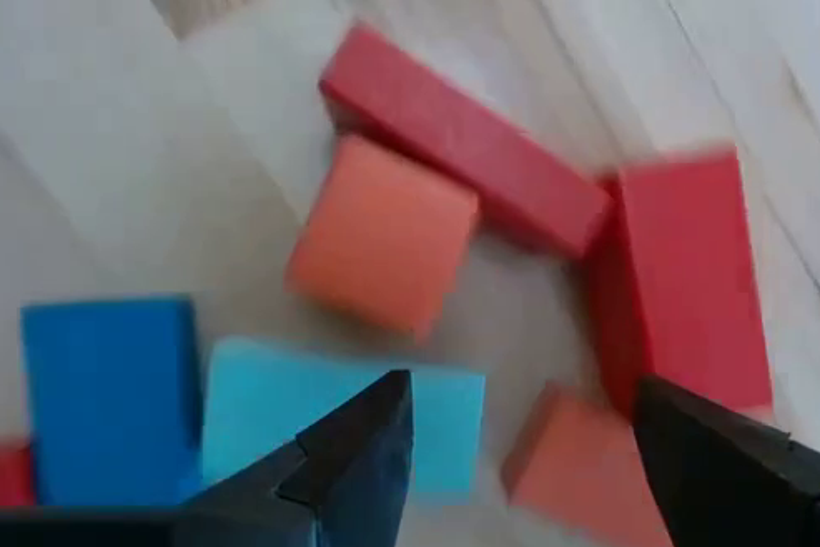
wrist cam: the red block at pixel (679, 273) above or below the jaws' center line, how far
Answer in a sentence.
=> Offset is 22 mm up.
Is the arm lined up on the light blue block at pixel (290, 393), give or take 20 mm? Yes or no?
=> No
Is the target, the orange block at pixel (381, 233), left or right of where the fingers are? Tell me briefly.
=> Left for the orange block at pixel (381, 233).
How do I reposition the tool tip sideways and up or down so it's aimed at the red bar at pixel (461, 142)? Answer in a sentence.
=> The offset is 14 mm to the left and 48 mm up.
What is the vertical displacement of the orange block at pixel (381, 233) from the gripper axis in the gripper frame? Tell me briefly.
=> A correction of 32 mm up.
